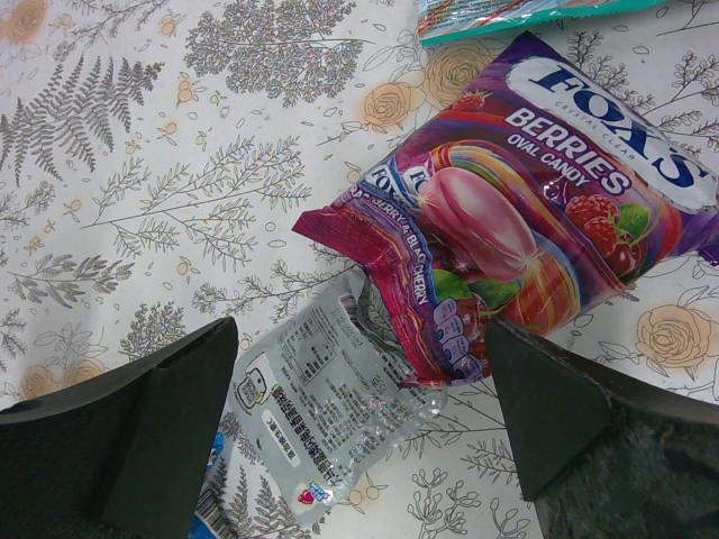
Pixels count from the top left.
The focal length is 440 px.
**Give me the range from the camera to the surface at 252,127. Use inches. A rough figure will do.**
approximately 11 inches

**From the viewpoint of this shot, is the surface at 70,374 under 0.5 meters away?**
yes

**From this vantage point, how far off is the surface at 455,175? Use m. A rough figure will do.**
approximately 0.17 meters

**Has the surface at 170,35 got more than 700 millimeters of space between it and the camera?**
no

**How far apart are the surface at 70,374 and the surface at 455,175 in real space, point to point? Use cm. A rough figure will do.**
approximately 27 centimeters

